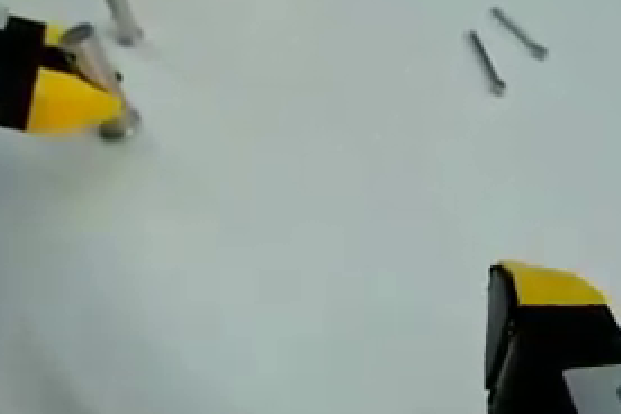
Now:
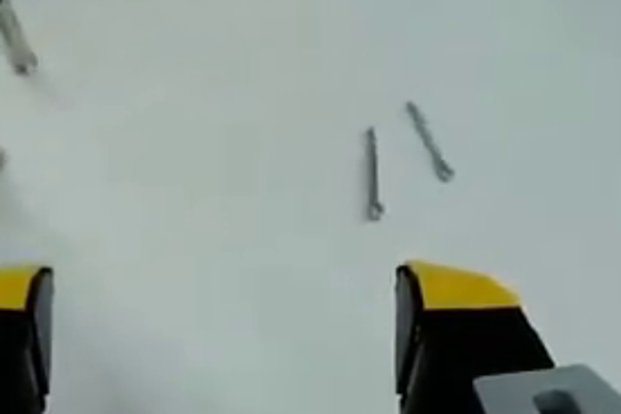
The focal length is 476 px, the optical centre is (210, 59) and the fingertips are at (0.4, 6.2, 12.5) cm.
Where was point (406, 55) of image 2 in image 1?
out of view
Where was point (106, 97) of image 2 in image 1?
[223, 50]
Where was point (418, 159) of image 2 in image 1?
[516, 47]
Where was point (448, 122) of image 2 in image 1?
[528, 18]
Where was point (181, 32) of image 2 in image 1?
out of view
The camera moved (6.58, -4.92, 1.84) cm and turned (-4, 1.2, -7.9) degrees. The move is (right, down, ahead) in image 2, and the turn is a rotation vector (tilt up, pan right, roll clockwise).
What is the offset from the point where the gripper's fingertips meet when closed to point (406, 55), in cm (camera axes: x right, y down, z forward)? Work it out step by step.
Same point in image 1: out of view, so can't triangulate
Depth by eye ~ 27.5 cm
Right of the camera ~ 12.0 cm
Down from the camera ~ -0.3 cm
From the fingertips = (right, down, depth) - fingertips = (12.0, -0.3, 27.5) - (0.4, 6.2, 12.5) = (11.6, -6.5, 15.0) cm
Is that point where the fingertips would close? no
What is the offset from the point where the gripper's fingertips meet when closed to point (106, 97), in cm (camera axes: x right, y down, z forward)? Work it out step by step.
Same point in image 1: (223, 50)
Lens distortion: small
With the camera's turn undone = (223, 50) rotated by (4, -1.2, 7.9) degrees = (216, 18)
Shift in x = 216 - 106 = 110 px
Pixels from centre = 216 - 210 = 6 px
Depth = (focal length * move right - pixels from centre * move ahead) / shift = (476 * 6.58 - 6 * 1.84) / 110 = (3132.08 - 11.04) / 110 = 3121.04 / 110 = 28.4 cm
Right of the camera = (x - centre x) * depth / focal length = (106 - 210) * 28.4 / 476 = -6.2 cm
Down from the camera = (y - centre y) * depth / focal length = (97 - 59) * 28.4 / 476 = 2.3 cm
From the fingertips = (right, down, depth) - fingertips = (-6.2, 2.3, 28.4) - (0.4, 6.2, 12.5) = (-6.6, -3.9, 15.9) cm
Is that point where the fingertips would close? no
